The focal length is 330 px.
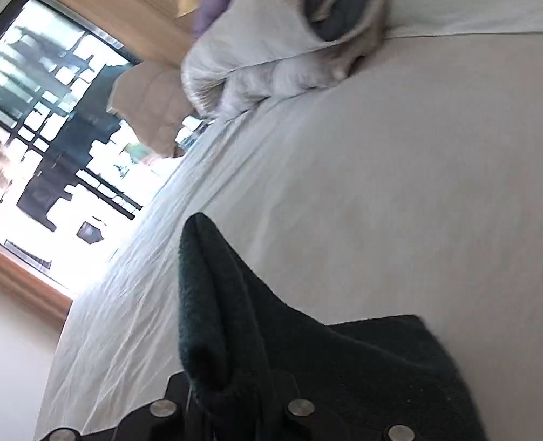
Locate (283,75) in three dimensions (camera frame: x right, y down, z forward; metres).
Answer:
(0.037, -0.343, 0.734)

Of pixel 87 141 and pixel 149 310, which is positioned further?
pixel 87 141

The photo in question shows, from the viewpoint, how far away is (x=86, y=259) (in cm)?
322.3

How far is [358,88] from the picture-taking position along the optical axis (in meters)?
0.559

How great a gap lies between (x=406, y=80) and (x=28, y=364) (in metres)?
2.501

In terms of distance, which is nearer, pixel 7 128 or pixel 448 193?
pixel 448 193

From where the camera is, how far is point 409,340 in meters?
0.205

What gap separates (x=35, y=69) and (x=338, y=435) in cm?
315.3

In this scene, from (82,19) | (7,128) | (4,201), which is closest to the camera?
(82,19)

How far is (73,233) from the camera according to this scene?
3228 mm

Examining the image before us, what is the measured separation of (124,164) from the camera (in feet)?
8.852

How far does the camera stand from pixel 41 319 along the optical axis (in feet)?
6.882

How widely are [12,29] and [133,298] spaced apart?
2.832m

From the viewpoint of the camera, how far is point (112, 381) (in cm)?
50.7

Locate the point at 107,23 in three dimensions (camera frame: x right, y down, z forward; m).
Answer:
(-1.057, -1.404, 1.785)

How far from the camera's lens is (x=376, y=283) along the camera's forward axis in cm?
27.6

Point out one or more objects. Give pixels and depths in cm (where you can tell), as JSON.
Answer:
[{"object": "dark green sweater", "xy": [224, 316]}, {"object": "rolled duvet", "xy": [278, 35], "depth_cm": 57.5}, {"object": "window", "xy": [35, 127]}, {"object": "bed", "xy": [467, 207], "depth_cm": 25.4}]

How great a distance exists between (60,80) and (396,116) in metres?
2.870
